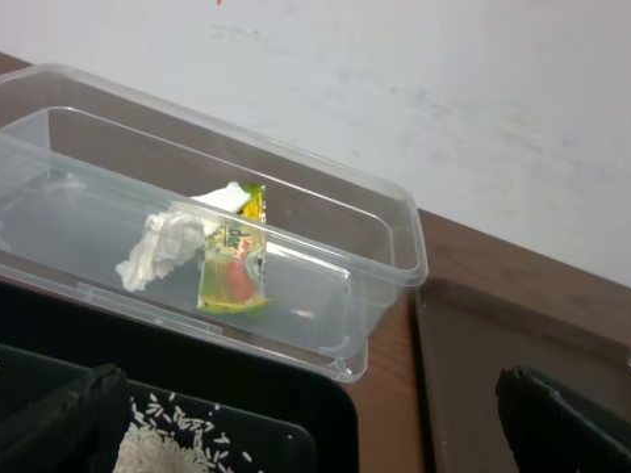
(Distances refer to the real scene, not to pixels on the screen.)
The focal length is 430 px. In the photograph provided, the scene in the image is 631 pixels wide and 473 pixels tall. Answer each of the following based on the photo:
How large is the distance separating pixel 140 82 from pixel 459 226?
1.610 feet

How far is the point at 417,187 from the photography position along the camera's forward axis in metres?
0.613

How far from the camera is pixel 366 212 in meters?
0.380

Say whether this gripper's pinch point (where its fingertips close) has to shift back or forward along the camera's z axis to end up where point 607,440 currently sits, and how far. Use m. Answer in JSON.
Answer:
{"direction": "back", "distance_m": 0.033}

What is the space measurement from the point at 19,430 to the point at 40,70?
355 millimetres

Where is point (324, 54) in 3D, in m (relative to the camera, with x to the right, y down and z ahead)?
(0.011, -0.230, 0.539)

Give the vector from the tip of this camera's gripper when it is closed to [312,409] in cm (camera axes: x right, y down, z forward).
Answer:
(-0.1, 7.3, 16.9)

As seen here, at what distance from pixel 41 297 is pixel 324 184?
0.227 meters

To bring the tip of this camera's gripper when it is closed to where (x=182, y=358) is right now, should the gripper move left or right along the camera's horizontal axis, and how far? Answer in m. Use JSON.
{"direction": "left", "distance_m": 0.078}

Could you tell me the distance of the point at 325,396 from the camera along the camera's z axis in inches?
10.15

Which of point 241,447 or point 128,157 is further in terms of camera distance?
point 128,157

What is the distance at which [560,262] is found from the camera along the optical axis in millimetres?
641

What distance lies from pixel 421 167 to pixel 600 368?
0.318 metres

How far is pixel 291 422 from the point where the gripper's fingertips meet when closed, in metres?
0.195

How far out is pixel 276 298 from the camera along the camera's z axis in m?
0.289

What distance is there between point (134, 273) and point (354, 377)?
0.173m

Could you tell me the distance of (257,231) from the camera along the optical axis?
0.835 feet

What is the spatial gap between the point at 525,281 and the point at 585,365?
0.135m

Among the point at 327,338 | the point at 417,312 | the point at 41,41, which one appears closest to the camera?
the point at 327,338

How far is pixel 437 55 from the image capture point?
20.73 inches

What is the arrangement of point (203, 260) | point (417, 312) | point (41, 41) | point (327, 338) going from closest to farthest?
point (203, 260), point (327, 338), point (417, 312), point (41, 41)

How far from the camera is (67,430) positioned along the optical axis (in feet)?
0.232

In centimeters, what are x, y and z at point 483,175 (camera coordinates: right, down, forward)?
(23.4, -8.5, 59.4)

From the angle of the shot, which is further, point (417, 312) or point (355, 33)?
point (355, 33)

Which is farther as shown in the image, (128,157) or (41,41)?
(41,41)

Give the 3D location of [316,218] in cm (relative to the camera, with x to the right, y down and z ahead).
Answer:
(0.1, -1.6, 38.9)

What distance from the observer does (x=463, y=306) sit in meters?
0.450
